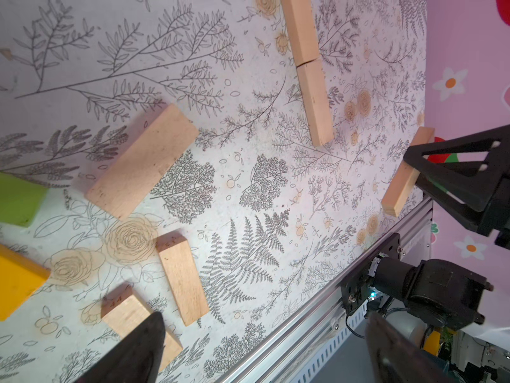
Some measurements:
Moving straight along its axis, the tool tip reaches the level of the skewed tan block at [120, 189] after 7.9 centimetres.
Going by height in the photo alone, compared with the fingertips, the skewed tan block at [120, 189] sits higher.
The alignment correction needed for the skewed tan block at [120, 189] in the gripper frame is 10.6 centimetres left and 2.4 centimetres up.
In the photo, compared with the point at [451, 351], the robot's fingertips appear higher.
